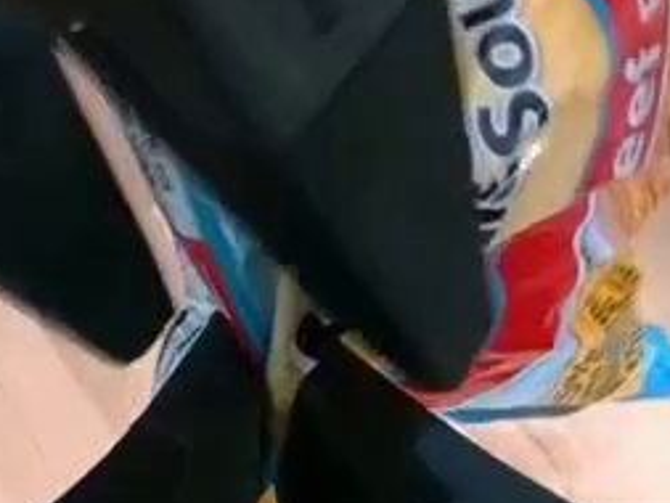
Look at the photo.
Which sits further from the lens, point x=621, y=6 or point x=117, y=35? point x=621, y=6
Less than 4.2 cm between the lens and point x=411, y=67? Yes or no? no
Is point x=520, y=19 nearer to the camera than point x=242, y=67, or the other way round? point x=242, y=67
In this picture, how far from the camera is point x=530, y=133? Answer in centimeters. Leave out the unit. 10.8
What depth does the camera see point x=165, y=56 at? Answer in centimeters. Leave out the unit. 6.2
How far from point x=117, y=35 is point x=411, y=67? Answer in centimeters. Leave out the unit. 2.9
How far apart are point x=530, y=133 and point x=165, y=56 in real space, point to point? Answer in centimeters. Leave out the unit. 5.8
